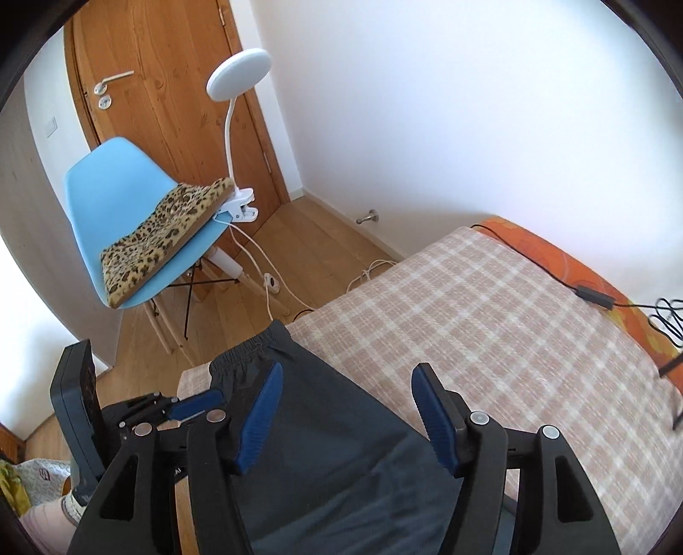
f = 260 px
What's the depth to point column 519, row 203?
The camera is 39.4 cm from point column 519, row 203.

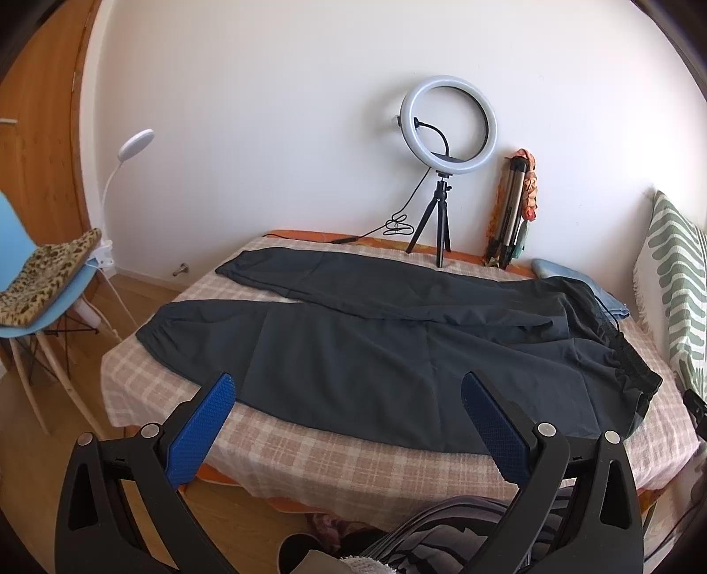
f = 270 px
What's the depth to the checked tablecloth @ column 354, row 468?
The camera is 22.7 cm from the checked tablecloth @ column 354, row 468.

